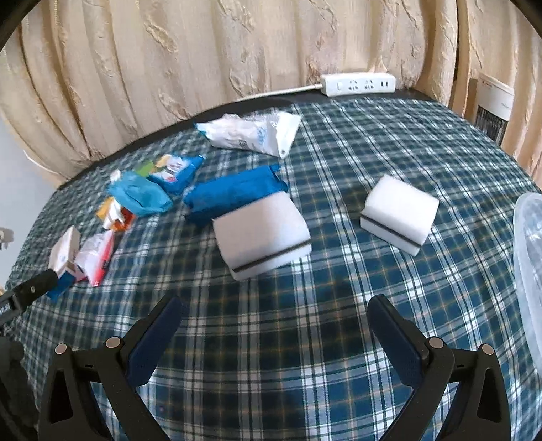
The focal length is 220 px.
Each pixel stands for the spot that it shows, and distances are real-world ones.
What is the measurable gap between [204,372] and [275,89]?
0.50m

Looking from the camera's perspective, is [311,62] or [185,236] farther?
[311,62]

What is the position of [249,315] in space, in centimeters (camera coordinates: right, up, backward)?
(-1.5, -6.3, -13.6)

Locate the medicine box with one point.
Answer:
[64,253]

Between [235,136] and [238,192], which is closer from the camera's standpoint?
[238,192]

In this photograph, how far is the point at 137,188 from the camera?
0.20 m

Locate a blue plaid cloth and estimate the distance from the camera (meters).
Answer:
(344, 345), 0.111 meters

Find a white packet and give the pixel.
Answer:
(252, 133)

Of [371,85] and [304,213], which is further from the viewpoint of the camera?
[371,85]

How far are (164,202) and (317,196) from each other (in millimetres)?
165

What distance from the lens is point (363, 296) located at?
0.423ft

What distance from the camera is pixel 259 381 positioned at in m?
0.10

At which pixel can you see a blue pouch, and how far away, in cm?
[235, 196], 18.6 cm

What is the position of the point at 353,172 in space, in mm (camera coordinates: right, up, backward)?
(86, 51, -214)

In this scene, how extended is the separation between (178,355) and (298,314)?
3.55 inches

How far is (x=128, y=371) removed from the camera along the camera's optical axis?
4.8cm

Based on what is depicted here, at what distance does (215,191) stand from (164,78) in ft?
1.23

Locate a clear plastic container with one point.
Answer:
(537, 285)

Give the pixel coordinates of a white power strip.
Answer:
(359, 84)

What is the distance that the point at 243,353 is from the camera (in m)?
0.12

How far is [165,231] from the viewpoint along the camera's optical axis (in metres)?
0.21

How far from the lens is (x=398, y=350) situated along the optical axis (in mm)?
65

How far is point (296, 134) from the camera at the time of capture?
0.29 metres
